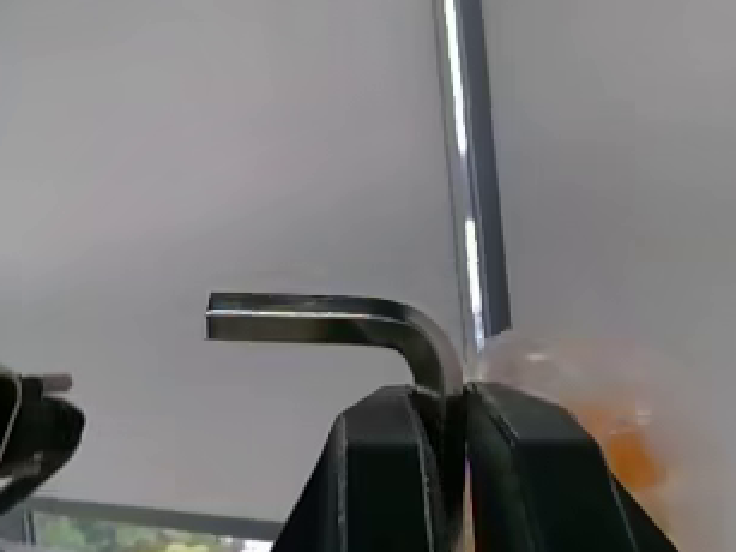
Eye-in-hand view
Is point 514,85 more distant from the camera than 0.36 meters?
yep
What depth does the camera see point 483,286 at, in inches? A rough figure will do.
32 inches
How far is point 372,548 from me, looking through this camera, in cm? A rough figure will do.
7 centimeters
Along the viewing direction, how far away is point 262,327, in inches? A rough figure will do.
4 inches
